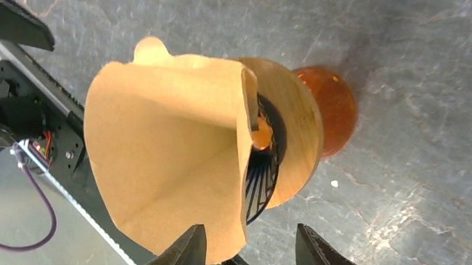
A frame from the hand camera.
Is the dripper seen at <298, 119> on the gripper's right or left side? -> right
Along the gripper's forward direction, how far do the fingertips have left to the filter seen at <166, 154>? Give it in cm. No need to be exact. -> 7 cm
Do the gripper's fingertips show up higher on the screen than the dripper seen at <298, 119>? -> no
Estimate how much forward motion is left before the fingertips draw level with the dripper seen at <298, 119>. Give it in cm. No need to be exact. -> 9 cm
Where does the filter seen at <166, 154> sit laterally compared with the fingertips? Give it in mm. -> left by 49 mm
